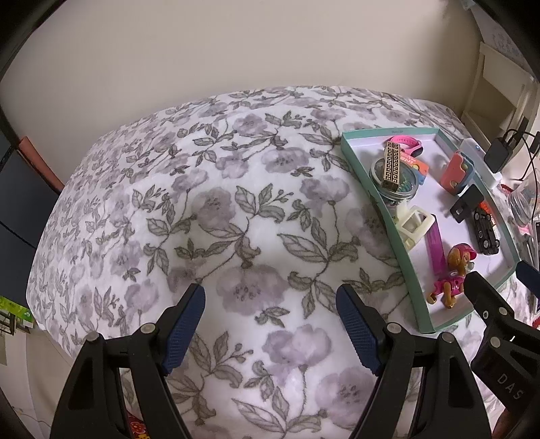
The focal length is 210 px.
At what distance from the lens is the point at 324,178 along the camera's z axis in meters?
0.273

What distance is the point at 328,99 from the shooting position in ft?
1.238

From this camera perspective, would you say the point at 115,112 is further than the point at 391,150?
Yes

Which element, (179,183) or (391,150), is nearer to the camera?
(391,150)

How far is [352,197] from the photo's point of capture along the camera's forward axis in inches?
9.96

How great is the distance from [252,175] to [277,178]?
37mm

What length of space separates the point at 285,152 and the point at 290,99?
18.9 centimetres

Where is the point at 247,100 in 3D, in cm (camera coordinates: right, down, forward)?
(-5.1, -31.1, 42.1)

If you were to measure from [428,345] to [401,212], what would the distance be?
0.594 feet

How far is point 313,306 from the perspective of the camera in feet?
0.657

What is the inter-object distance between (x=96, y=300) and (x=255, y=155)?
359mm

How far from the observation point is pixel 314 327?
0.190 metres

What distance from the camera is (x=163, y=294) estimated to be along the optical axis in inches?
9.02

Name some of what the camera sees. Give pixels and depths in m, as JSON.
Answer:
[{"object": "shallow teal-rimmed box", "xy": [378, 203], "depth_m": 0.221}, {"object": "floral cloth", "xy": [203, 203], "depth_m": 0.287}]

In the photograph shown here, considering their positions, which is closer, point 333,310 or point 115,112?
point 333,310

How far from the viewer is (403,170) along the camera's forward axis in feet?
0.734

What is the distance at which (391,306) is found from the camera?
0.184 m

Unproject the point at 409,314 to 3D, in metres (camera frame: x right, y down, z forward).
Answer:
(0.152, 0.089, 0.174)
